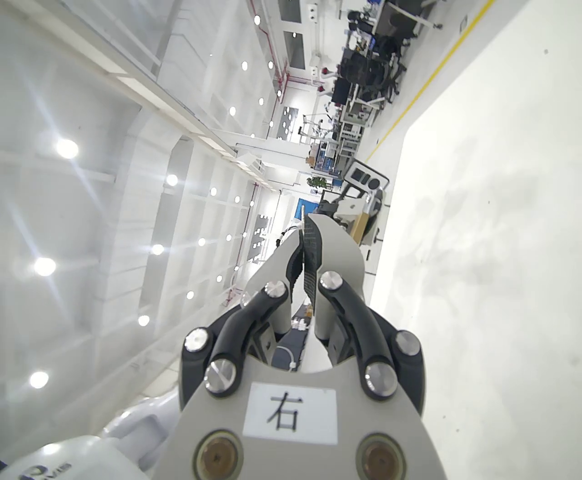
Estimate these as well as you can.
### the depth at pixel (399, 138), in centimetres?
273.7 centimetres

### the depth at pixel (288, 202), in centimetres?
618.5 centimetres

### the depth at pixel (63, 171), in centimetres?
228.1 centimetres

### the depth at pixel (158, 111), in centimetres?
302.0 centimetres

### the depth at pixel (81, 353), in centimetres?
280.4 centimetres

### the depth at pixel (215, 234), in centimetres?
548.2 centimetres

